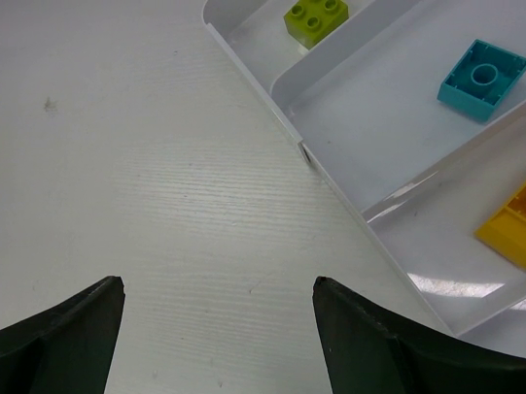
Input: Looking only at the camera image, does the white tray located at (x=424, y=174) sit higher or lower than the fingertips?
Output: Higher
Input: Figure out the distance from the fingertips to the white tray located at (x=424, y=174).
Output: 5.7 inches
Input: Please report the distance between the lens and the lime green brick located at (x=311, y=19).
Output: 10.2 inches
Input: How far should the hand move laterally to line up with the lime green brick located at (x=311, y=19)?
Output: Right 2.5 inches
